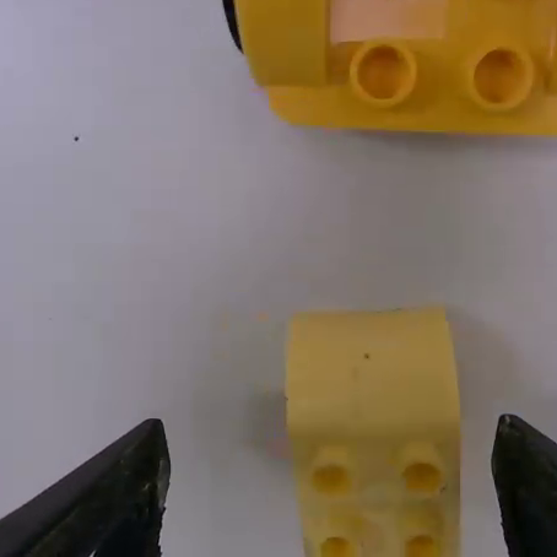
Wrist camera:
**Suppose someone exchanges the positions of the yellow assembly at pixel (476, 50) and the yellow block at pixel (372, 385); where would the yellow block at pixel (372, 385) sit relative to the yellow assembly in the photo, right or left?**
right

**After a left-right flip of the picture, where would the yellow block at pixel (372, 385) sit relative to the yellow assembly: left or right?**
right

**Turn the image a quarter turn anticlockwise: which of the yellow assembly or the yellow block at pixel (372, 385) is then nearer the left-hand edge?**
the yellow assembly

